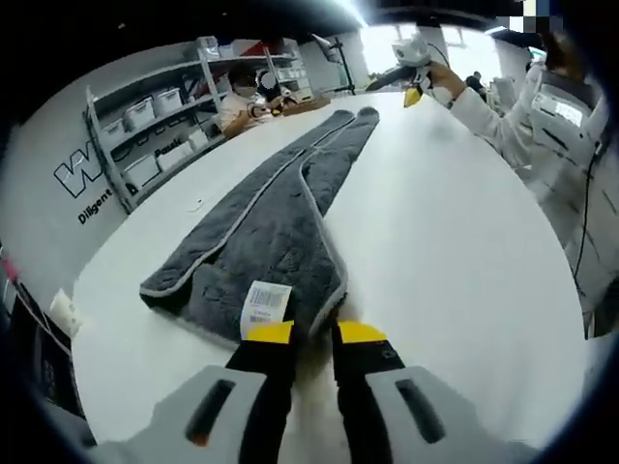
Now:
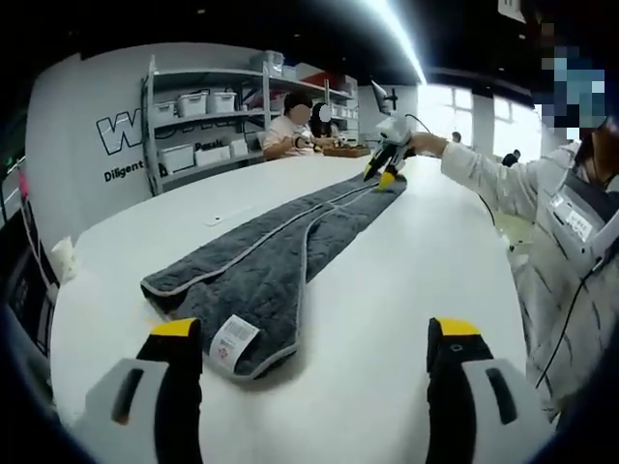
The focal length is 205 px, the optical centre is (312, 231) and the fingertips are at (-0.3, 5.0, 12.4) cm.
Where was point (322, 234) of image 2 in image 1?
[316, 174]
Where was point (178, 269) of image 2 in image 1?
[174, 259]
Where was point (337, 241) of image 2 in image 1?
[334, 175]
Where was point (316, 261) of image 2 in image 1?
[322, 198]
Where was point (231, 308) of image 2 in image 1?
[248, 278]
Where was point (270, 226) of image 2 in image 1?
[259, 184]
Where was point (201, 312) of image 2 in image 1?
[215, 294]
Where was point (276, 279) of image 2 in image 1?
[287, 227]
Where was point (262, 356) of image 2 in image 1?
[307, 316]
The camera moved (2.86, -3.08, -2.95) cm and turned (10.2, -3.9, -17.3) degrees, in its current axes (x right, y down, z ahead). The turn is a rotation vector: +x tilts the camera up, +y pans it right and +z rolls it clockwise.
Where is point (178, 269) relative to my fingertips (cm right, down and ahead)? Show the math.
Match in image 1: (174, 259)
Lens distortion: too large to triangulate
Depth by eye ≈ 24.3 cm
Right of the camera ≈ -19.2 cm
Down from the camera ≈ 5.4 cm
Offset = (right, down, depth) - fingertips = (-19.2, 5.4, 24.3) - (-0.3, 5.0, 12.4) = (-18.9, 0.4, 11.9) cm
Between the fingers? no
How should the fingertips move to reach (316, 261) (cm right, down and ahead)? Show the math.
Match in image 1: (322, 198)
Lens distortion: small
Corrected for the turn = (322, 198) rotated by (-10.2, 3.9, 17.3) degrees = (340, 241)
Disparity in x = 340 - 316 = 24 px
Pixels from centre = 340 - 312 = 28 px
Depth = (focal length · move right - pixels from centre · move ahead) / disparity = (205 · 2.86 - 28 · (-2.95)) / 24 = (586.3 - (-82.6)) / 24 = 668.9 / 24 = 27.9 cm
Right of the camera = (x - centre x) · depth / focal length = (316 - 312) · 27.9 / 205 = 0.5 cm
Down from the camera = (y - centre y) · depth / focal length = (261 - 231) · 27.9 / 205 = 4.1 cm
Offset = (right, down, depth) - fingertips = (0.5, 4.1, 27.9) - (-0.3, 5.0, 12.4) = (0.8, -0.9, 15.5) cm
Between the fingers? no
